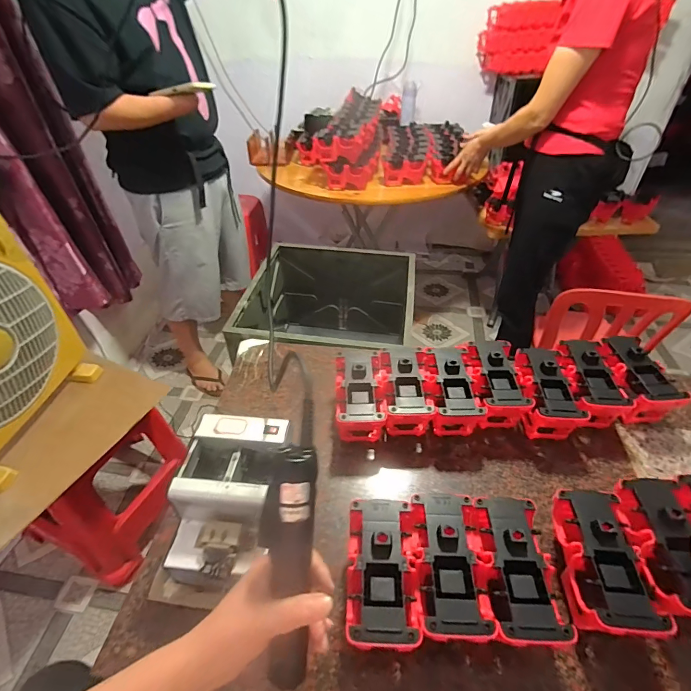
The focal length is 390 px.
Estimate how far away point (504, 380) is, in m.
0.641
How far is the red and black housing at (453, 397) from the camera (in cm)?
67.5
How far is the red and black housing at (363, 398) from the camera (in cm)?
67.0
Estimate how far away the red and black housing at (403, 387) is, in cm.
68.1
